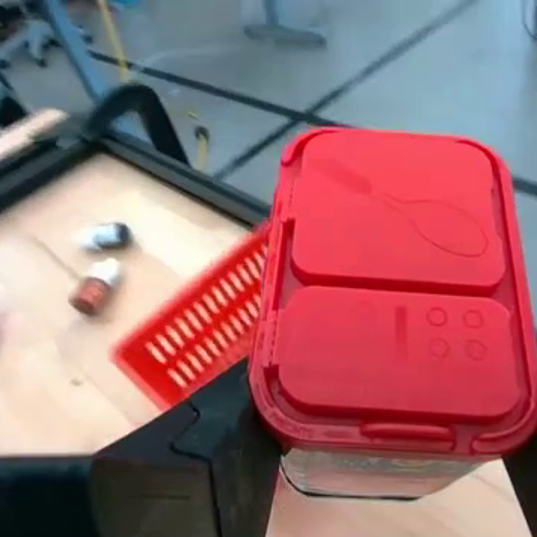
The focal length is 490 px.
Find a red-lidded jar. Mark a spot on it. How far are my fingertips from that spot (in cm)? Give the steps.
Where the fingertips would meet: at (383, 357), depth ~ 10.9 cm
Red-lidded jar: at (395, 367), depth ~ 7.4 cm
Ahead = object depth - fingertip depth = 7.4 - 10.9 = -3.5 cm
Right of the fingertips ~ -0.1 cm
Down from the fingertips ~ -0.4 cm
Total distance = sqrt(ahead**2 + right**2 + down**2) = sqrt((-3.5)**2 + (-0.1)**2 + (-0.4)**2) = 3.5 cm
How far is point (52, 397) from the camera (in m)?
0.320
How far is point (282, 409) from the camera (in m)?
0.074
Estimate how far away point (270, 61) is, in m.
2.757
